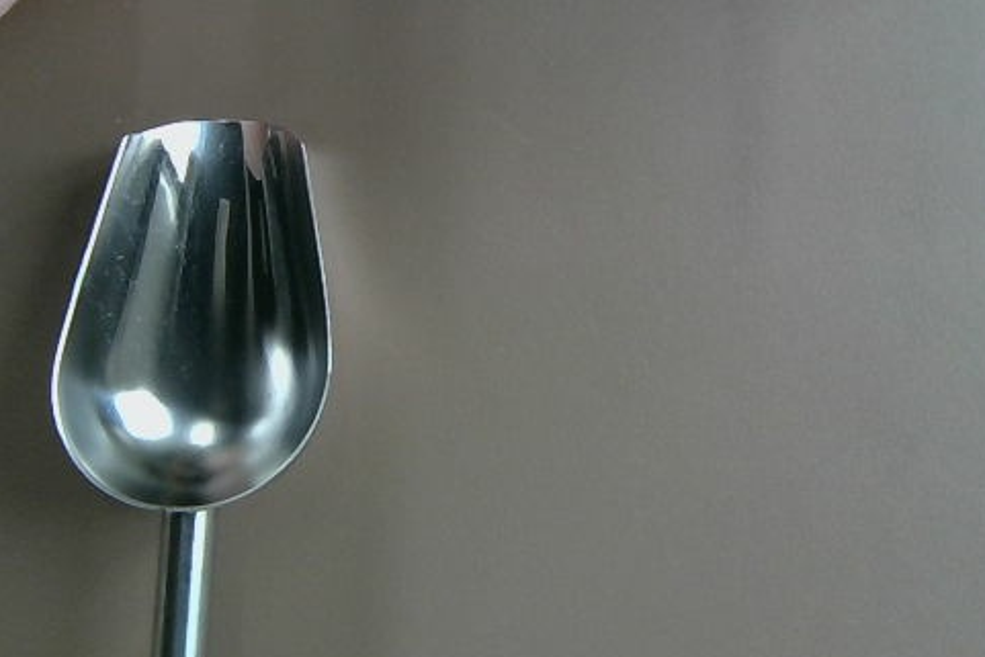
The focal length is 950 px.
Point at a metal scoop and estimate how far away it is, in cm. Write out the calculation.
Location: (189, 377)
Opposite edges: (55, 388), (296, 454)
Size in the image = sqrt((296 - 55)**2 + (454 - 388)**2) = 250 px
Physical size ~ 8.9 cm
Distance = focal length * physical size / size in the image = 950 * 8.9 / 250 = 33.8 cm
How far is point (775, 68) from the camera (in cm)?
38.5
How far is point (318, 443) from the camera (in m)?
0.375
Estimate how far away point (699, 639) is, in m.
0.371
